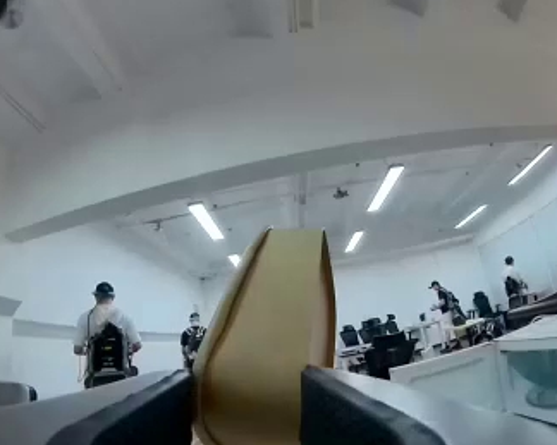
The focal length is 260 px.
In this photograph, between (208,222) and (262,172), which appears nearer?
(262,172)

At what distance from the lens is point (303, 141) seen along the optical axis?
1564mm

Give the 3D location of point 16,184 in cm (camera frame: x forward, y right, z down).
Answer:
(165.1, -231.1, -38.8)

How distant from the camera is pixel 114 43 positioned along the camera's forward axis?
1740 millimetres

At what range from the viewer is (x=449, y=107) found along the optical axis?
1626mm

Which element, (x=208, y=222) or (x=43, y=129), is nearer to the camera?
(x=43, y=129)

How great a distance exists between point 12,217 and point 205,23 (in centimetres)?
230.3

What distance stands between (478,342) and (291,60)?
12.583 ft

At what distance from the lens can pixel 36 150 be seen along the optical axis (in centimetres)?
176.5

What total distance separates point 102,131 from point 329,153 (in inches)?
67.70

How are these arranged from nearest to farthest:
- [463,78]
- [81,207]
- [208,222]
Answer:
1. [81,207]
2. [463,78]
3. [208,222]

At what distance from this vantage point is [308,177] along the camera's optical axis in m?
4.274

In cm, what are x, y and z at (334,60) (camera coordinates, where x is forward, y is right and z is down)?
(182.1, 44.0, -122.4)

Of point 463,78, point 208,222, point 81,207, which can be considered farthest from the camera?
point 208,222

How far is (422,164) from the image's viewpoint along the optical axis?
4703 millimetres

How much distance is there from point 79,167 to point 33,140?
94.3 centimetres

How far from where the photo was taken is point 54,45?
141.8 centimetres

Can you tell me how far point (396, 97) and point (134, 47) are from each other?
213.4cm

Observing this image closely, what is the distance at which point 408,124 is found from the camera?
5.183 ft

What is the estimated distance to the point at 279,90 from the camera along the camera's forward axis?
1732 millimetres

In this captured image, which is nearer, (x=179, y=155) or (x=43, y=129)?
(x=179, y=155)

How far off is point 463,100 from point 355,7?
1340 mm

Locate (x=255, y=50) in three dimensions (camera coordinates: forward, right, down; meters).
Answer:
(1.917, -0.161, -1.399)
